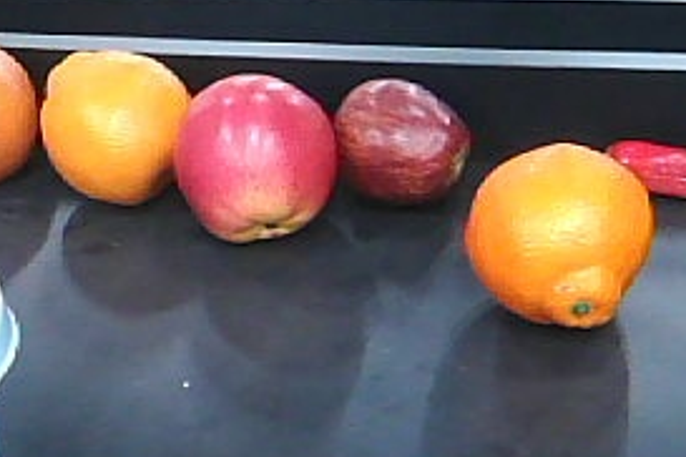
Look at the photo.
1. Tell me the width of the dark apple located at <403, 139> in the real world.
It's about 7.6 cm across.
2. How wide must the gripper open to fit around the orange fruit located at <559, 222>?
Around 8.7 cm, I'd say.
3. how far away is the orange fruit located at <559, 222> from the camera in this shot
It's 59.6 cm away.
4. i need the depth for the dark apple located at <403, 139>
The dark apple located at <403, 139> sits about 70.8 cm away.
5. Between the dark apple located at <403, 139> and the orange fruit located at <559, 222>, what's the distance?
Looks like 14.3 cm.
